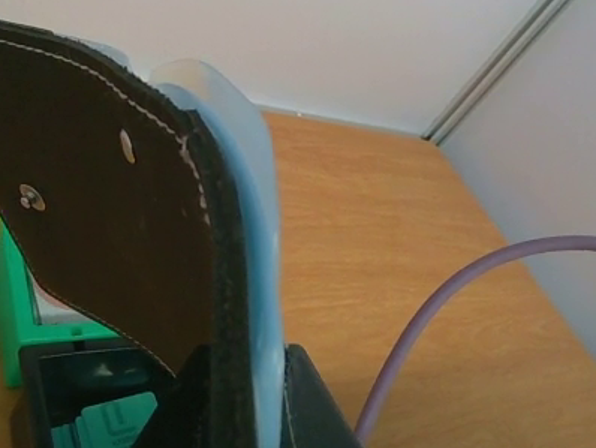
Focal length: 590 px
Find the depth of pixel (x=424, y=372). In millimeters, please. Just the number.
627
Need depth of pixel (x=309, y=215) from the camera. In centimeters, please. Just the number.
70.0
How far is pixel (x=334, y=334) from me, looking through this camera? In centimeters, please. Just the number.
59.3
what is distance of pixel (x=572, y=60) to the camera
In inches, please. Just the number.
34.8
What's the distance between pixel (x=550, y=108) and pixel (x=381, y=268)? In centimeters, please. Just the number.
42.0
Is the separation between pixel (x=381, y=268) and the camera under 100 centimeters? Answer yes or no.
Yes.
